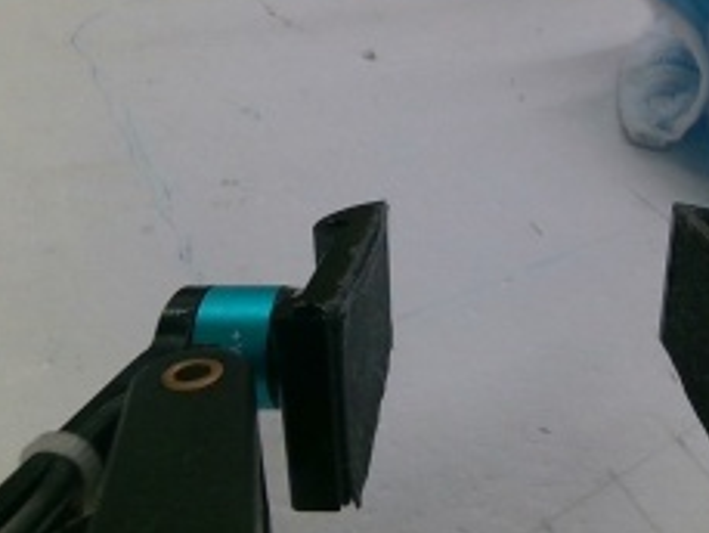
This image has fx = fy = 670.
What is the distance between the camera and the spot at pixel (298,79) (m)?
0.237 m.
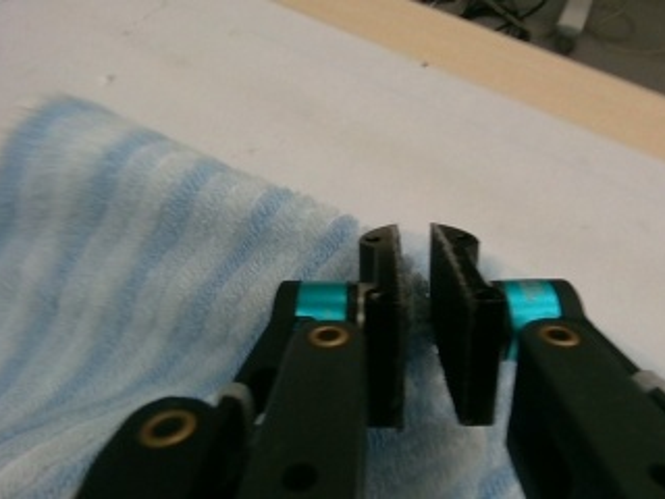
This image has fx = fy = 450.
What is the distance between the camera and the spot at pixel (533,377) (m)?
0.063 m.
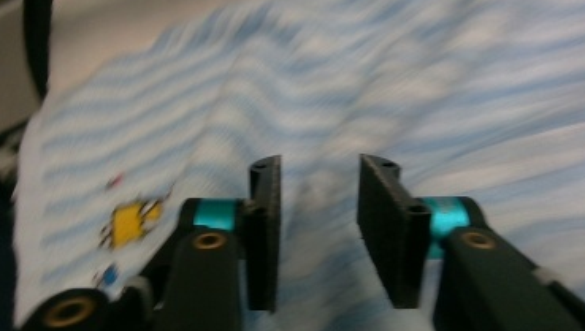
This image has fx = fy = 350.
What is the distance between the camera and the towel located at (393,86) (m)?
0.157 m.
